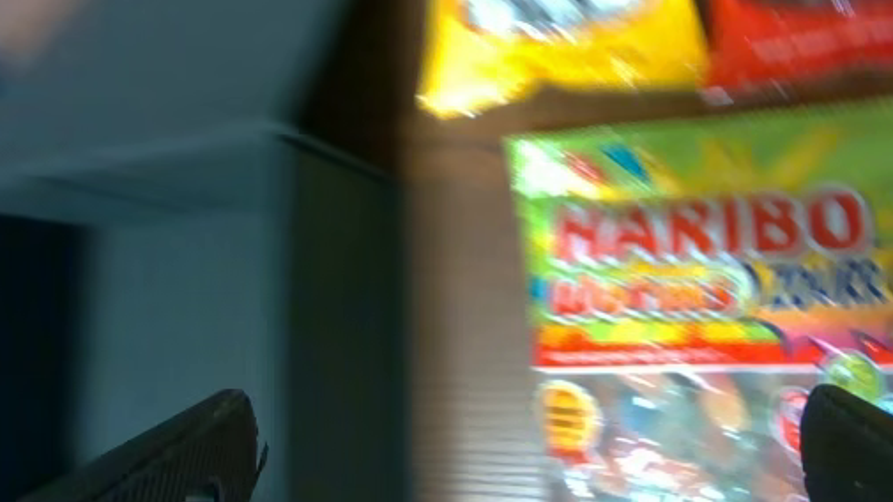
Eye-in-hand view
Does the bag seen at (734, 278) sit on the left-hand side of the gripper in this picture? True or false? False.
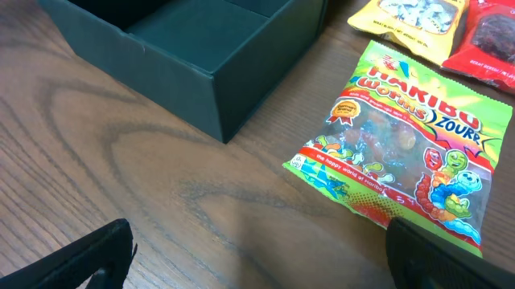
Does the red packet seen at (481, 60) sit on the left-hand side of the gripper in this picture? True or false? False.
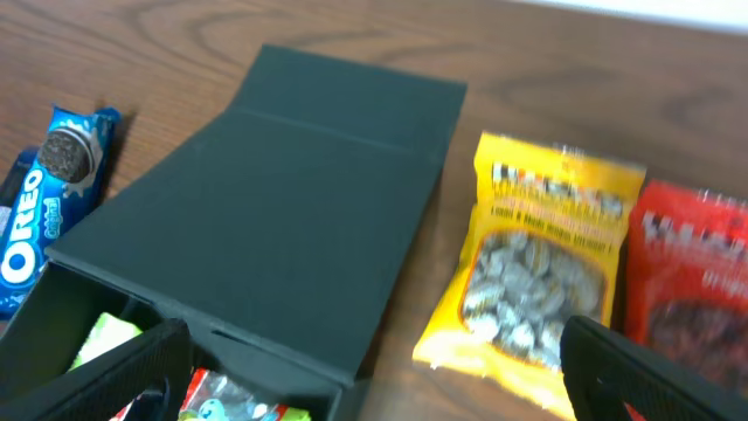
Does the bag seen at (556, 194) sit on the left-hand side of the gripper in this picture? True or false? False.
